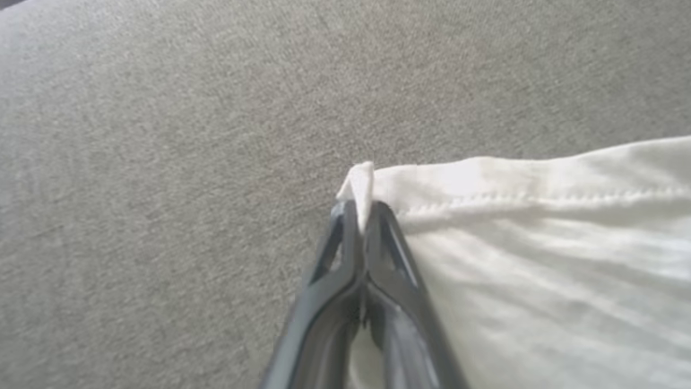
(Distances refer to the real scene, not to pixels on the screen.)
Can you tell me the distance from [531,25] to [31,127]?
0.149 meters

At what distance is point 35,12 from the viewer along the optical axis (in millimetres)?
150

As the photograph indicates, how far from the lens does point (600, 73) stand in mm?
117

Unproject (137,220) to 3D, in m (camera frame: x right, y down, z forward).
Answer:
(-0.052, 0.006, 0.113)

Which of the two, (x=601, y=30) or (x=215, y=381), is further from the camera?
(x=601, y=30)

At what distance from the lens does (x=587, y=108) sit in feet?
0.373

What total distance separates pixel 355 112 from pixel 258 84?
0.097ft

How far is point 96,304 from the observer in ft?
0.353

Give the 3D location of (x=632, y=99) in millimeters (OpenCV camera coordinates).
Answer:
(78, -25, 114)

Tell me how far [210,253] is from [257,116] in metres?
0.038

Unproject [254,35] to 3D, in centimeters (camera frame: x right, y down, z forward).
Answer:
(-2.8, -4.8, 13.1)

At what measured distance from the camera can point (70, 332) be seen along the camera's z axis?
106mm

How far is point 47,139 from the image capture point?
4.85 inches

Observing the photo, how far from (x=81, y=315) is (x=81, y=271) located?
1.1cm

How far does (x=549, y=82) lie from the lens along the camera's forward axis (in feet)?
0.384

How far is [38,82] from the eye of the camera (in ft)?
0.434

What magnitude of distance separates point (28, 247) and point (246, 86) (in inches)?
2.70

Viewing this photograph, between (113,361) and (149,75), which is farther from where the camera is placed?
(149,75)

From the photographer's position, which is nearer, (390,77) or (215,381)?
(215,381)

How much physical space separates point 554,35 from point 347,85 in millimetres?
63

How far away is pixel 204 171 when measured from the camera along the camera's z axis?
0.116 metres
